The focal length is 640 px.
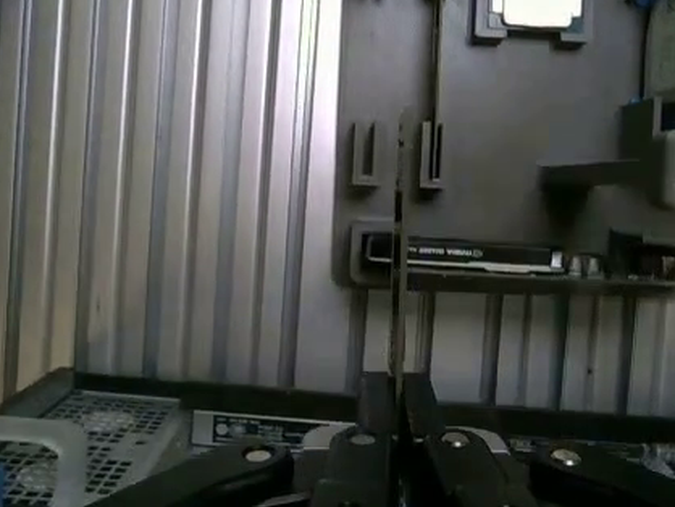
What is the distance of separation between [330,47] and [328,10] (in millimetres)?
21

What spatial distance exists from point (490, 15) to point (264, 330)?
0.709 feet

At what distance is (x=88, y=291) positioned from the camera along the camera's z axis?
36.3 centimetres

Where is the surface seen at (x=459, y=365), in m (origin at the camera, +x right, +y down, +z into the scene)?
(0.071, 0.065, 0.377)

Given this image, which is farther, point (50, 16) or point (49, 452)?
point (50, 16)

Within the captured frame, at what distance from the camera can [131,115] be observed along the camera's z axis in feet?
1.168

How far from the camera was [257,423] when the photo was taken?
1.185 feet

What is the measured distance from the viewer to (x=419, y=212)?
35.5 centimetres

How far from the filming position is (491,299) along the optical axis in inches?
14.74

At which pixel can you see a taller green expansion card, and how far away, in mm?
(553, 267), 286 mm

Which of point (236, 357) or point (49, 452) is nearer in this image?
point (49, 452)

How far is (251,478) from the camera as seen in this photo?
99 millimetres

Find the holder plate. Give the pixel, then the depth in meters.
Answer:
[504,104], 0.351 meters

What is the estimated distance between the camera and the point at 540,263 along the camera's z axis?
28.5cm

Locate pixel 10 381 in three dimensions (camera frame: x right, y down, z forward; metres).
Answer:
(-0.187, 0.073, 0.367)

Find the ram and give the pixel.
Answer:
(394,251)

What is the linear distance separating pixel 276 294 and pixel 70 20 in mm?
195

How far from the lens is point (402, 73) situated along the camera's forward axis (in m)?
0.349

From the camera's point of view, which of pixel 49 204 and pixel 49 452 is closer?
pixel 49 452

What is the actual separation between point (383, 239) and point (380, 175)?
5.1cm
